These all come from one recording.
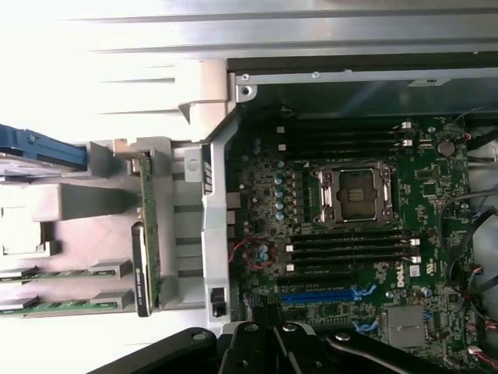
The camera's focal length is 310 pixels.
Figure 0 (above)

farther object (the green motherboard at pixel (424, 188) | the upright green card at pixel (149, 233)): green motherboard
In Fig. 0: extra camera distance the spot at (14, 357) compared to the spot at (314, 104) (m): 0.052
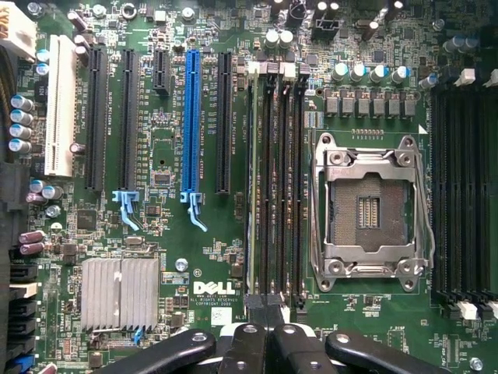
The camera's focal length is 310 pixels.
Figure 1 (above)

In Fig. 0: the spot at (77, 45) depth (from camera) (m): 0.381
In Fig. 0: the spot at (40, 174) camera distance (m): 0.331
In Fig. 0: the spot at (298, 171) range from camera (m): 0.361
